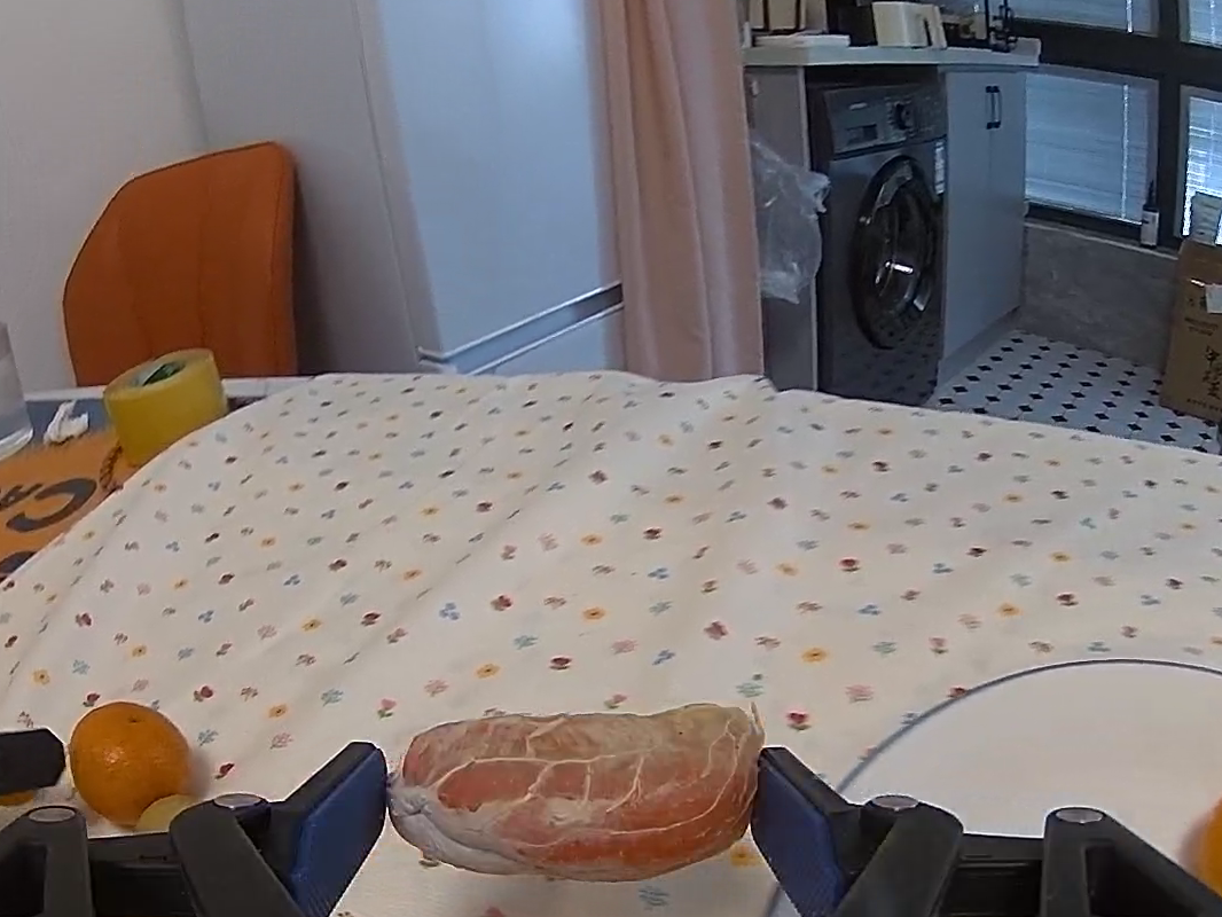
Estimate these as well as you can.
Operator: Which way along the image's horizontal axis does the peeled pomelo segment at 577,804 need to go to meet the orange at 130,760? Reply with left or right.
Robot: left
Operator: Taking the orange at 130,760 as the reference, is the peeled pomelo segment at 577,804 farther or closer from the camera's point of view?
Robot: closer
